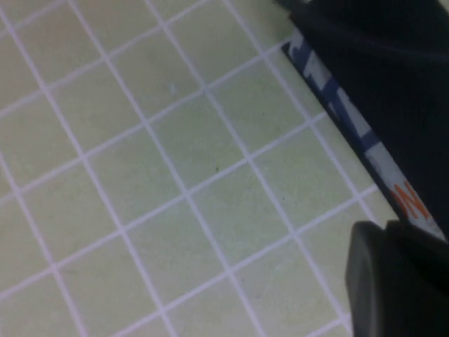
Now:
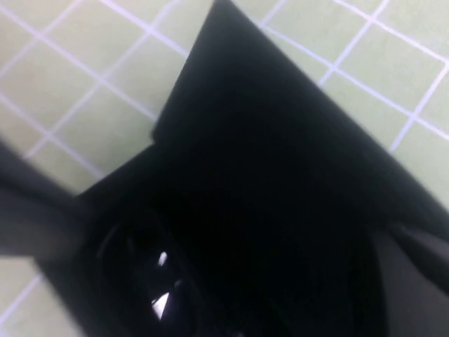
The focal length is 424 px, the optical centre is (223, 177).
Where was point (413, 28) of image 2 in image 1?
out of view
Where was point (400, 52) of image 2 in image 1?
out of view
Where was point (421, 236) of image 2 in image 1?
on the gripper
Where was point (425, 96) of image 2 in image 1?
out of view
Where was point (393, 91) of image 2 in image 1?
out of view
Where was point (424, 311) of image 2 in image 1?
on the gripper
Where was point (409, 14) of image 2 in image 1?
out of view
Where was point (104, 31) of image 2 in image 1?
out of view
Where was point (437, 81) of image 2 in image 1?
out of view
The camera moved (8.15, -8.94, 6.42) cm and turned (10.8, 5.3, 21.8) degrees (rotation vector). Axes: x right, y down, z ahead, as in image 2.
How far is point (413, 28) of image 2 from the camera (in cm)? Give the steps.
Same point in image 1: out of view, so can't triangulate
Estimated depth: about 23.8 cm
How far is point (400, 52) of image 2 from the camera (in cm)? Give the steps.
Same point in image 1: out of view, so can't triangulate
Estimated depth: about 23.2 cm
